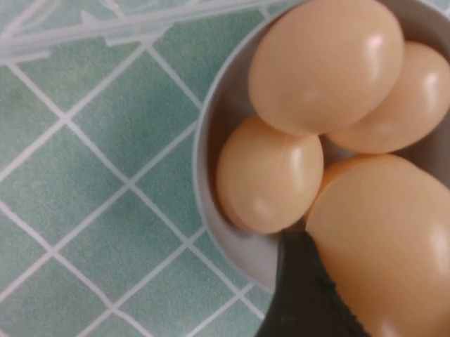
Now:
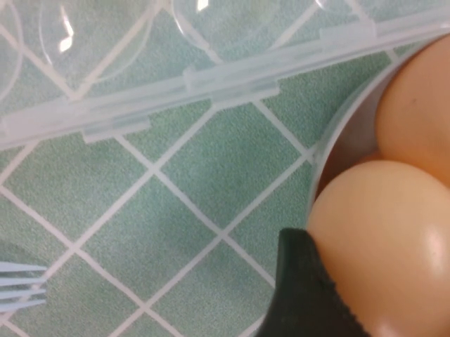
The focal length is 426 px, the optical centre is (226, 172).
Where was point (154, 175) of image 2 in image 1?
[65, 125]
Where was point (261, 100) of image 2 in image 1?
[167, 61]
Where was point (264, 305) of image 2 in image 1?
on the gripper
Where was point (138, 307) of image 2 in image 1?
[46, 251]
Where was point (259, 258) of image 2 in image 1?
[163, 207]
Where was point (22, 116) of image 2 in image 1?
out of view
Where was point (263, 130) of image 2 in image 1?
[168, 89]
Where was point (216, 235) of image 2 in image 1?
[123, 184]
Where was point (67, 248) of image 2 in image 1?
out of view
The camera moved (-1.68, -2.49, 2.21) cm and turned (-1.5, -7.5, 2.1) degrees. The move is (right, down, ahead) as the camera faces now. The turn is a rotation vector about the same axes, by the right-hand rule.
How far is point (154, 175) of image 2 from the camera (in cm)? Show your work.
In image 1: (65, 125)
Lens distortion: small
Without the rotation = (65, 125) rotated by (1.5, 7.5, -2.1) degrees = (124, 120)
Shift in y = 120 - 175 = -55 px
Pixels from centre = 120 - 172 = -52 px
Depth = (focal length * move down - pixels from centre * move ahead) / shift = (426 * (-2.49) - (-52) * 2.21) / (-55) = (-1060.74 - (-114.92)) / (-55) = -945.82 / (-55) = 17.2 cm
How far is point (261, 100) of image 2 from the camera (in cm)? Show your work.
In image 1: (167, 61)
Lens distortion: small
Without the rotation = (167, 61) rotated by (1.5, 7.5, -2.1) degrees = (219, 51)
Shift in y = 51 - 100 = -49 px
Pixels from centre = 51 - 172 = -121 px
Depth = (focal length * move down - pixels from centre * move ahead) / shift = (426 * (-2.49) - (-121) * 2.21) / (-49) = (-1060.74 - (-267.41)) / (-49) = -793.33 / (-49) = 16.2 cm
